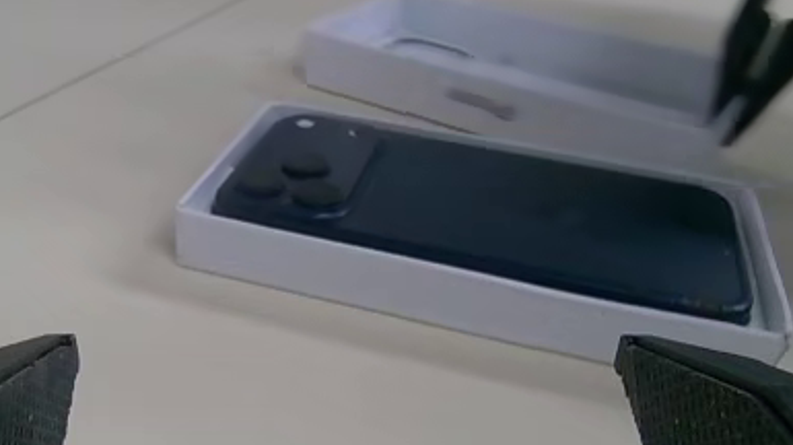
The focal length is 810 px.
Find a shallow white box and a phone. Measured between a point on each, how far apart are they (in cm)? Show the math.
Shallow white box: pixel (377, 281), depth ≈ 24.4 cm
Phone: pixel (367, 202), depth ≈ 26.3 cm
Gap in the image plane ≈ 2.6 cm
Depth gap = 26.3 - 24.4 = 1.9 cm
Straight-line distance = √(gap in the image plane² + depth gap²) = √(2.6² + 1.9²) = 3.2 cm
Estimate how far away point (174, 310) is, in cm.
24.6
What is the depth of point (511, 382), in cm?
22.5
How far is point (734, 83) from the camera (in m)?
0.322
